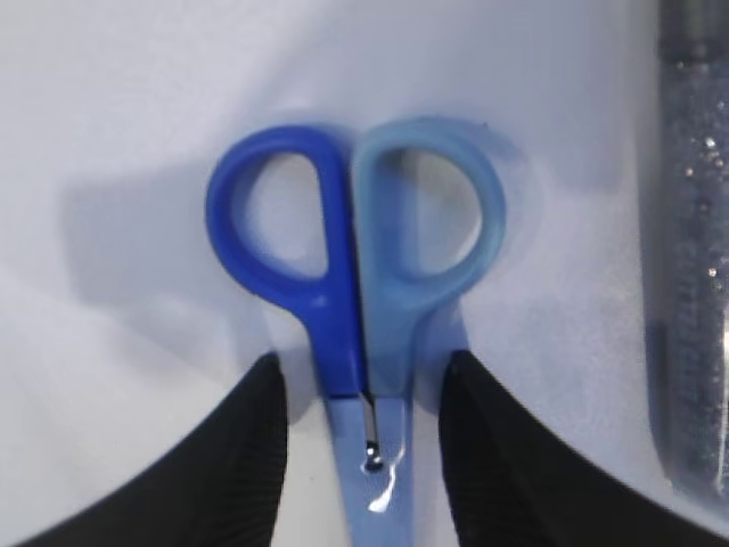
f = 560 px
Find the blue scissors @ (x=360, y=312) in the image. Is the silver glitter glue pen @ (x=695, y=25) to the right or left of it?
A. right
B. left
A
Quick one: in the image, is the blue scissors @ (x=360, y=312) down or up from the silver glitter glue pen @ (x=695, y=25)?
A. up
B. down
B
